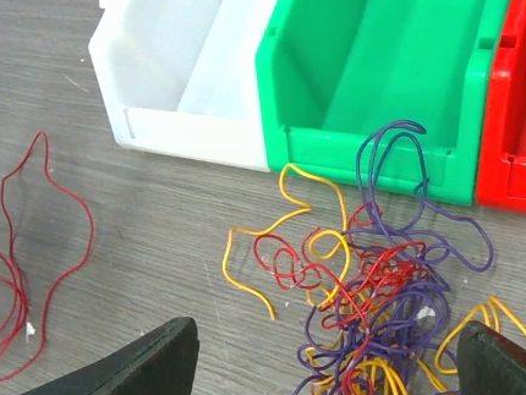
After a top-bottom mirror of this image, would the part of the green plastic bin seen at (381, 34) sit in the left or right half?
right

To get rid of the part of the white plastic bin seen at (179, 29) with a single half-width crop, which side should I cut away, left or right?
left

